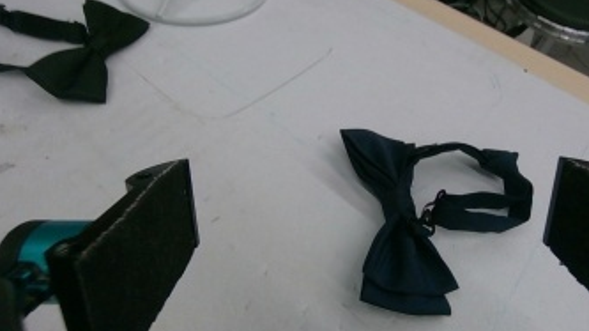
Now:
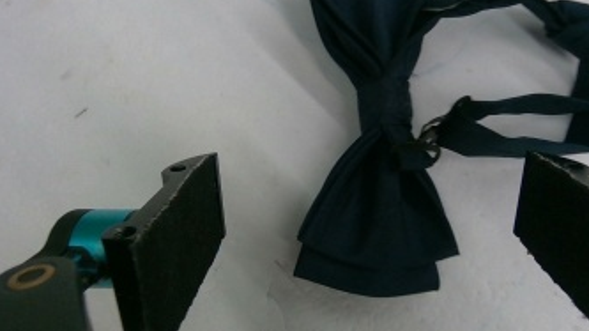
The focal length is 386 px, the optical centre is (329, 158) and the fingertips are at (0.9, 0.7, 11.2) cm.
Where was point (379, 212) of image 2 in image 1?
[405, 259]
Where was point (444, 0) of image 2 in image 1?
[421, 148]
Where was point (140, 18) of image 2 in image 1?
[249, 168]
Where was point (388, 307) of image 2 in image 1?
out of view
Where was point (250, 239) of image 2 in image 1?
[325, 291]
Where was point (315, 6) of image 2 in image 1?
[352, 155]
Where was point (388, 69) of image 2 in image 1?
[398, 184]
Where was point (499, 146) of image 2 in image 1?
[470, 220]
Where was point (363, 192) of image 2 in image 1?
[394, 250]
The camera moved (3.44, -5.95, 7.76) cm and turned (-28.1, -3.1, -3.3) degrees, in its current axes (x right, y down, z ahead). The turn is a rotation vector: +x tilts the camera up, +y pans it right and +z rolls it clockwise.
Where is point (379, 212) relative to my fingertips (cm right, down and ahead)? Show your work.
Same point in image 1: (405, 259)
Lens distortion: small
With the camera's turn undone = (405, 259) rotated by (28.1, 3.1, 3.3) degrees = (426, 71)
Parallax in y = 71 - 212 = -141 px
Pixels from centre = 71 - 158 = -87 px
Depth = (focal length * move down - pixels from centre * move ahead) / parallax = (386 * (-5.95) - (-87) * 7.76) / (-141) = (-2296.7 - (-675.12)) / (-141) = -1621.58 / (-141) = 11.5 cm
Right of the camera = (x - centre x) * depth / focal length = (379 - 329) * 11.5 / 386 = 1.5 cm
Down from the camera = (y - centre y) * depth / focal length = (212 - 158) * 11.5 / 386 = 1.6 cm
From the fingertips = (right, down, depth) - fingertips = (1.5, 1.6, 11.5) - (0.9, 0.7, 11.2) = (0.6, 0.9, 0.3) cm
Is that point where the fingertips would close? yes
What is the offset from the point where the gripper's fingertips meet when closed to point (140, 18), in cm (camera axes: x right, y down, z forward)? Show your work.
Same point in image 1: (249, 168)
Lens distortion: small
With the camera's turn undone = (249, 168) rotated by (28.1, 3.1, 3.3) degrees = (268, -39)
Parallax in x = 268 - 140 = 128 px
Pixels from centre = 268 - 329 = -61 px
Depth = (focal length * move right - pixels from centre * move ahead) / parallax = (386 * 3.44 - (-61) * 7.76) / 128 = (1327.84 - (-473.36)) / 128 = 1801.2 / 128 = 14.1 cm
Right of the camera = (x - centre x) * depth / focal length = (140 - 329) * 14.1 / 386 = -6.9 cm
Down from the camera = (y - centre y) * depth / focal length = (18 - 158) * 14.1 / 386 = -5.1 cm
From the fingertips = (right, down, depth) - fingertips = (-6.9, -5.1, 14.1) - (0.9, 0.7, 11.2) = (-7.8, -5.8, 2.9) cm
Is that point where the fingertips would close? no
